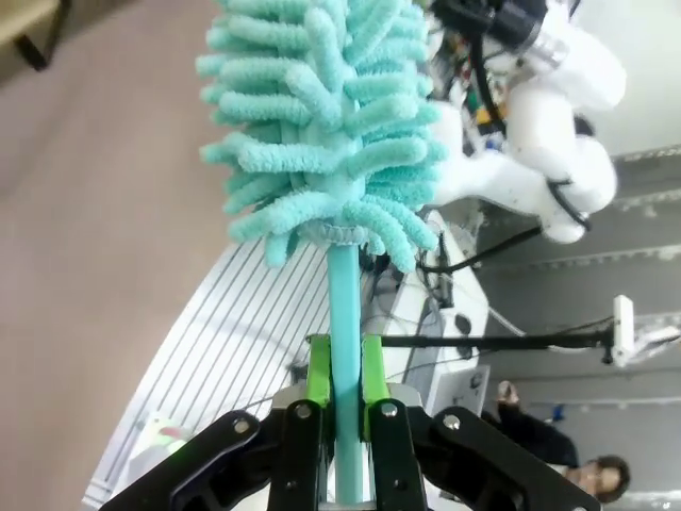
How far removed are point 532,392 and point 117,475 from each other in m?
2.629

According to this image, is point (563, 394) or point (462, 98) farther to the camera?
point (563, 394)

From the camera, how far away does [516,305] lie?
2922 mm

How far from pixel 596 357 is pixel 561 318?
1.393ft

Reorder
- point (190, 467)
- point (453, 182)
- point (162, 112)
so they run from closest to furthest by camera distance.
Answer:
point (190, 467) < point (162, 112) < point (453, 182)

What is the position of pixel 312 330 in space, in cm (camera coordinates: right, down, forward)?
(-7.3, 17.1, 94.9)

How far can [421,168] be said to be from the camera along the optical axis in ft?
0.372

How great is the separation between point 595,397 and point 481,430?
106.55 inches

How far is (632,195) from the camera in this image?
9.053 feet

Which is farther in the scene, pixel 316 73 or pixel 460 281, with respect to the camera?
pixel 460 281

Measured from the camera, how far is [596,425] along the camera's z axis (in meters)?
1.935

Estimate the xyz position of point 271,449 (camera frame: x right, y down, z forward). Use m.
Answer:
(-0.019, 0.050, 0.094)

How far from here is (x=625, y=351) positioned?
38.3 cm

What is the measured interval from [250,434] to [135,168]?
54.6 centimetres

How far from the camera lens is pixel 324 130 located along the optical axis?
9.6 centimetres

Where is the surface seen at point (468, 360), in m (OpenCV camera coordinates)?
(0.473, 0.367, 1.357)

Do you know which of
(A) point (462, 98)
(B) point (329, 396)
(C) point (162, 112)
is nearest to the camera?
(B) point (329, 396)

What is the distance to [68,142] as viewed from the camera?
434mm

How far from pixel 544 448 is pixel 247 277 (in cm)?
153.7

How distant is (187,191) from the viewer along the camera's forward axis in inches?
23.02

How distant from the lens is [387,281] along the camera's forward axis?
3.737 feet

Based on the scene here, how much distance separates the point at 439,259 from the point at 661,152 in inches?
133.30

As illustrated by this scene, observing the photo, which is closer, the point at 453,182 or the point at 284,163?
the point at 284,163
